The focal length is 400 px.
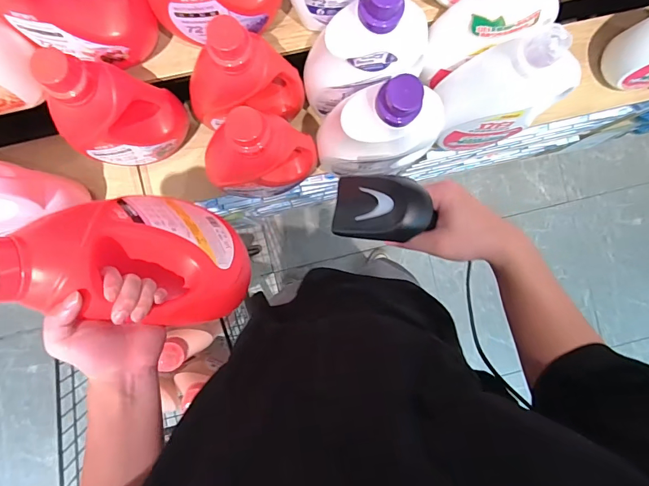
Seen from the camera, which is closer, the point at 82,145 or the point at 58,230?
the point at 58,230

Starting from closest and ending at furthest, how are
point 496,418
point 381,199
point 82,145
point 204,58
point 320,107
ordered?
point 496,418 < point 381,199 < point 204,58 < point 82,145 < point 320,107

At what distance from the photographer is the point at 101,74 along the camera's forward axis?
56.3 centimetres

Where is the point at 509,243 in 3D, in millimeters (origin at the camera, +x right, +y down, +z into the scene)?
(190, 1, 412)

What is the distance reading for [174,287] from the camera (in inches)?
19.56

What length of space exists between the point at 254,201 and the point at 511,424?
87.2 centimetres

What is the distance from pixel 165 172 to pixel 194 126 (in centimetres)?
11.5

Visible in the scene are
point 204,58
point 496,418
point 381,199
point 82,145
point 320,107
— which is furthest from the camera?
point 320,107

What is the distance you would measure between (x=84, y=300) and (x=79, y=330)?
0.030 meters

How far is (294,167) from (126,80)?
0.970 ft

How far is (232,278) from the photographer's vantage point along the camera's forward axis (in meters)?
0.525

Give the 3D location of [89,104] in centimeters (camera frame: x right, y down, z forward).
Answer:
(-33.3, -19.7, 56.7)

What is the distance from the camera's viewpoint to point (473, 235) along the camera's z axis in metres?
0.425

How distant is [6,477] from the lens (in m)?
1.647

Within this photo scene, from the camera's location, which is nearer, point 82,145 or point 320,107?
point 82,145

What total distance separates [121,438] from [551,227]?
6.126ft

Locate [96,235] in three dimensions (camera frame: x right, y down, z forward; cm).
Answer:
(-24.0, -0.8, 42.1)

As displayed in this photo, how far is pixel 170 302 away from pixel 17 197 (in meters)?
0.362

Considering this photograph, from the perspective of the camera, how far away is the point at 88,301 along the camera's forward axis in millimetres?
394

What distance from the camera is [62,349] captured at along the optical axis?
383 millimetres

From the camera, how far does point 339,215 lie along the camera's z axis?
420mm

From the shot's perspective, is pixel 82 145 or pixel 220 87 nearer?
pixel 220 87

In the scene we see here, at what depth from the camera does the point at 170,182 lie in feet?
2.762
